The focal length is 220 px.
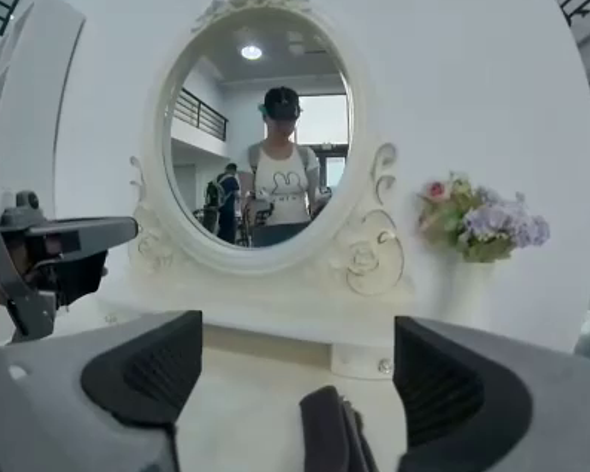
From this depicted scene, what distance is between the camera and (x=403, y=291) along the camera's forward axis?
438 mm

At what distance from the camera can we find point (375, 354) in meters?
0.338

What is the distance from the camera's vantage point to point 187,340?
0.079 meters

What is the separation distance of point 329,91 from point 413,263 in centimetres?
41.5

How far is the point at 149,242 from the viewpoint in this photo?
1.622 feet

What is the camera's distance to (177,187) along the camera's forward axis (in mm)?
503

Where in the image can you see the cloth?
(333, 440)

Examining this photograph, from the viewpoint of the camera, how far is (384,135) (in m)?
0.385

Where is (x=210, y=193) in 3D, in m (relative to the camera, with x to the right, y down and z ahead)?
(-0.201, -0.097, 0.504)

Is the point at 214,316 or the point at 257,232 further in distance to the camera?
the point at 257,232

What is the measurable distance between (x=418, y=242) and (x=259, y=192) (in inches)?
14.00

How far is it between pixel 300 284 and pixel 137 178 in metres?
0.477

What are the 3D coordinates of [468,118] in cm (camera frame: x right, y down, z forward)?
(37.1, -24.0, 36.1)

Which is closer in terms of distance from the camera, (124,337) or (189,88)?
(124,337)

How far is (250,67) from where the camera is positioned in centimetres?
44.7

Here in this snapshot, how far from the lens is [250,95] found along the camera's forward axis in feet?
1.512

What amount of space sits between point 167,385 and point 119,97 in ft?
2.665

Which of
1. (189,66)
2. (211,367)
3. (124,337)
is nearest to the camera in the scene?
(124,337)
